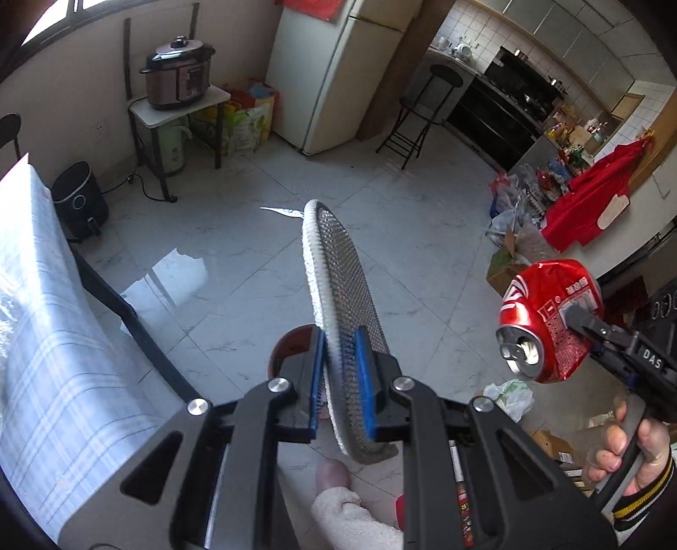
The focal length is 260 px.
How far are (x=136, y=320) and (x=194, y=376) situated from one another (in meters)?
0.28

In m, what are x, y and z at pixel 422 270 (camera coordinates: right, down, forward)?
(0.423, -0.005, 1.270)

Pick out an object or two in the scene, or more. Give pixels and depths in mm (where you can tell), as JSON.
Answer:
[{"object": "folding stool", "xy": [418, 114], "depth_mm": 1316}, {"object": "rice cooker", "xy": [177, 73]}, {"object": "white slipper", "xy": [350, 380], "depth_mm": 111}, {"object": "red-brown bin", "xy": [287, 343], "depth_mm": 674}, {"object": "fridge", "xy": [338, 71], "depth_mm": 947}]

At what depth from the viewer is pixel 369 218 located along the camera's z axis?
1.32 m

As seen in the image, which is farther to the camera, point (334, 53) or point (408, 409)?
point (334, 53)

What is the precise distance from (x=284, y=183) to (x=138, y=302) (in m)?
0.90

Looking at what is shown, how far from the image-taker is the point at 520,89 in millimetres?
1820

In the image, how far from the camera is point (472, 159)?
7.393 ft

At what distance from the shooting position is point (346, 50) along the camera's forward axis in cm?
84.6

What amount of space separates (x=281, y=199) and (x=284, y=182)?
0.409 ft

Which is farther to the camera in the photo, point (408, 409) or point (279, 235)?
point (279, 235)

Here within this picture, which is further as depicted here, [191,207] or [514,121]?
[514,121]

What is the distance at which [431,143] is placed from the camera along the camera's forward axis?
2064 millimetres

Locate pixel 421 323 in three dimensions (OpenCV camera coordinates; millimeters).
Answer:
(369, 235, 1116)

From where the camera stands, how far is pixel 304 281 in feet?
3.41

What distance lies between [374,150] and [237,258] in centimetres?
122.7

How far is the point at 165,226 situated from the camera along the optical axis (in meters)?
0.94

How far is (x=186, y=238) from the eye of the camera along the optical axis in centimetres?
95.4
